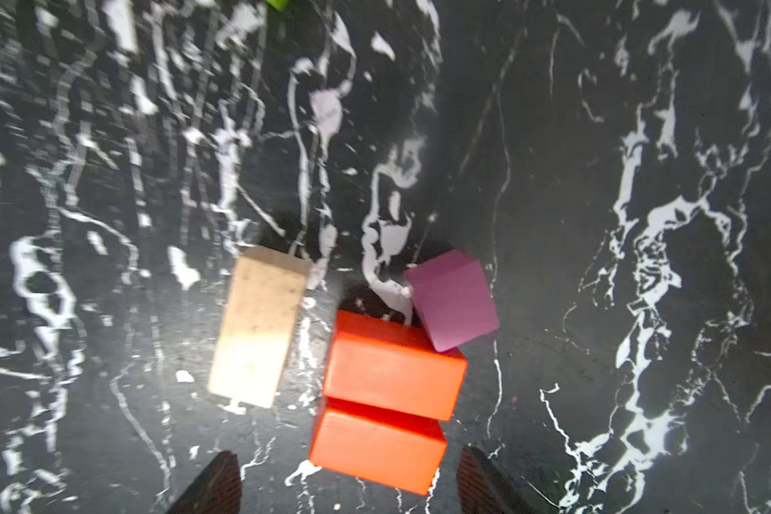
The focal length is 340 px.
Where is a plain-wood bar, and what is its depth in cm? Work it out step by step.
Location: (256, 331)
Endpoints: (223, 313), (293, 335)
Size in the image = sqrt((293 - 223)^2 + (335 - 313)^2) = 73 px
Real size: about 2.9 cm
Depth = focal length * real size / size in the image = 340 * 2.9 / 73 = 13.5 cm
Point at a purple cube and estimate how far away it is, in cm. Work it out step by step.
Location: (453, 300)
Endpoints: (417, 313), (488, 284)
Size in the image = sqrt((488 - 417)^2 + (313 - 284)^2) = 77 px
Real size: about 3.0 cm
Depth = focal length * real size / size in the image = 340 * 3.0 / 77 = 13.2 cm
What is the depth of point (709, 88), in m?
0.153
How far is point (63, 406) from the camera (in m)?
0.174
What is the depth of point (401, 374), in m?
0.143
